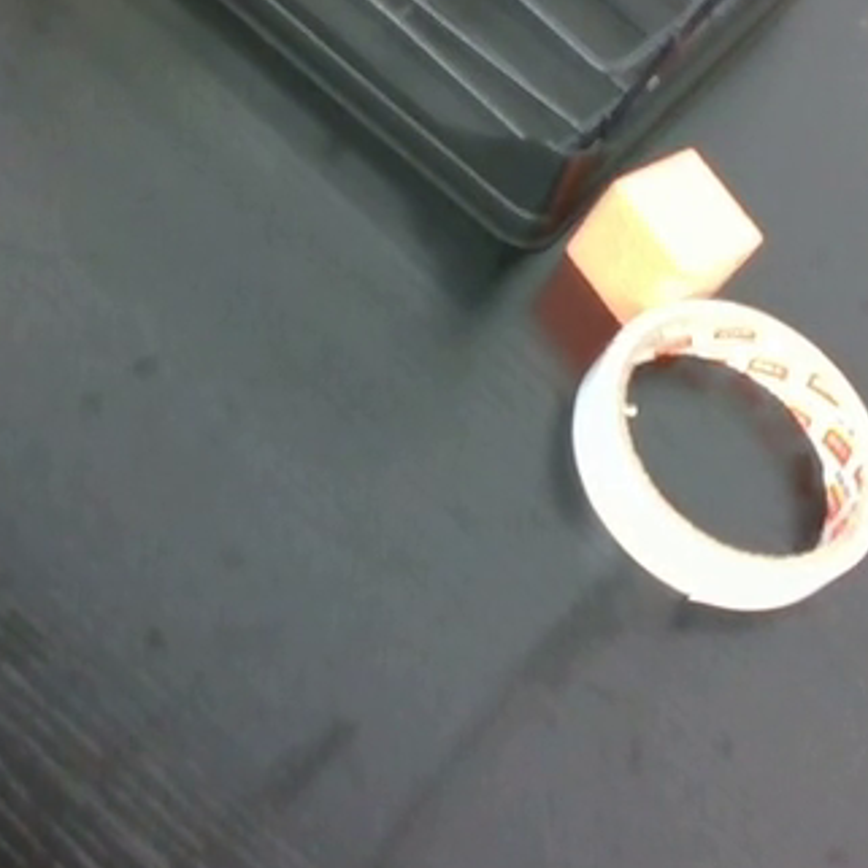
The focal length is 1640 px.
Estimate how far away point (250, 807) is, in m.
0.397
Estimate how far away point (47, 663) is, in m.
0.397
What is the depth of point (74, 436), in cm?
43.0
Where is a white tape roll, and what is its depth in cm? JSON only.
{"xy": [734, 580], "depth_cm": 47.1}
